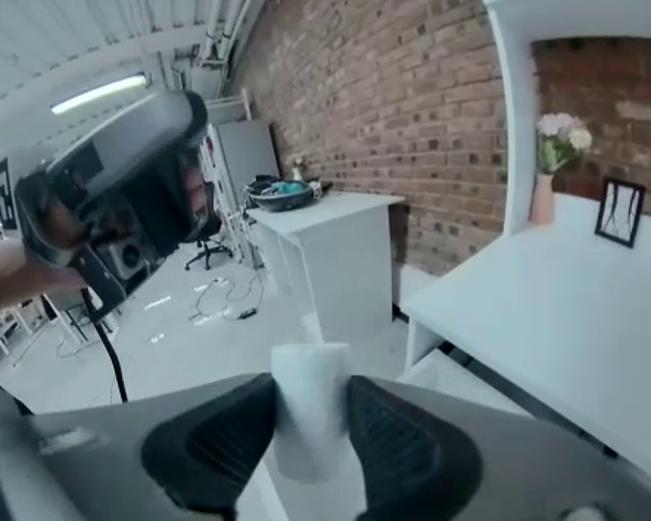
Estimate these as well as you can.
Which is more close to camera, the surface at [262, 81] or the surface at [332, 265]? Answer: Looking at the surface at [262, 81] and the surface at [332, 265], the camera sits closer to the surface at [332, 265].
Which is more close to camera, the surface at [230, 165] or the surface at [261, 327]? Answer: Looking at the surface at [230, 165] and the surface at [261, 327], the camera sits closer to the surface at [261, 327].
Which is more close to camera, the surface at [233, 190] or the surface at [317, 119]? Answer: Looking at the surface at [233, 190] and the surface at [317, 119], the camera sits closer to the surface at [317, 119].
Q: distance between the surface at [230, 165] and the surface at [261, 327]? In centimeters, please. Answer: The distance from the surface at [230, 165] to the surface at [261, 327] is 162 centimeters.
